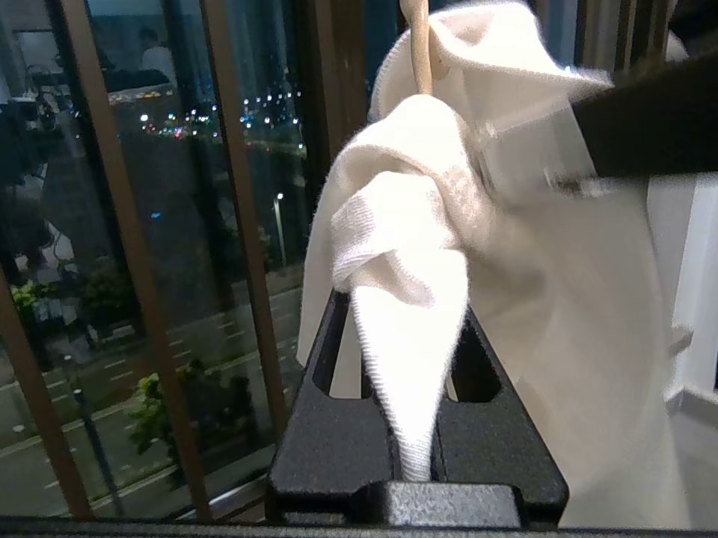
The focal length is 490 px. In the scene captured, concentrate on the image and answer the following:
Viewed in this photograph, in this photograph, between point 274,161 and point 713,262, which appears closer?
point 274,161

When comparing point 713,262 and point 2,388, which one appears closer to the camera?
point 2,388

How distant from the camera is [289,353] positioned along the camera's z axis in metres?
0.691

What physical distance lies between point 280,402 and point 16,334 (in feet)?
1.102

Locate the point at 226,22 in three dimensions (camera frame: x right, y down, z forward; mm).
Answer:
(-142, -265, 521)

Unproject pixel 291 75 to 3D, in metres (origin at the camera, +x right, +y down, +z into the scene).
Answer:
(-0.083, -0.234, 0.590)

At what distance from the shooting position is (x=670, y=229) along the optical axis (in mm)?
1109

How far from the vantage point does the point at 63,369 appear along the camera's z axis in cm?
53.0

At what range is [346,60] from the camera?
59.0cm

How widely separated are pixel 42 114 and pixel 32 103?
0.47 inches

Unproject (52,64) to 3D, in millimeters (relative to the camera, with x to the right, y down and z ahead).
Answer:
(-288, -192, 450)

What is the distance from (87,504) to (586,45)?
1.018m

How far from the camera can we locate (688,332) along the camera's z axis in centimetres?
114.4

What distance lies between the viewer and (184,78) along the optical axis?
0.523 metres

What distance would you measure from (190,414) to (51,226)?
293mm

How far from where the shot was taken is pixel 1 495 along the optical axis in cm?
52.3

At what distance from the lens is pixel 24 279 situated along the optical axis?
1.592ft

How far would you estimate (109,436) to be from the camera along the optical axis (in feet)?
1.900

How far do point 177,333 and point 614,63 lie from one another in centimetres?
87.2

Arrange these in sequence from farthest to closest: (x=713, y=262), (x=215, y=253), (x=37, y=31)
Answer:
(x=713, y=262)
(x=215, y=253)
(x=37, y=31)

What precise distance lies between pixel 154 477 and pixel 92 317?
0.792 feet

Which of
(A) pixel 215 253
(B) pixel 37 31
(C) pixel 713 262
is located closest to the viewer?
(B) pixel 37 31
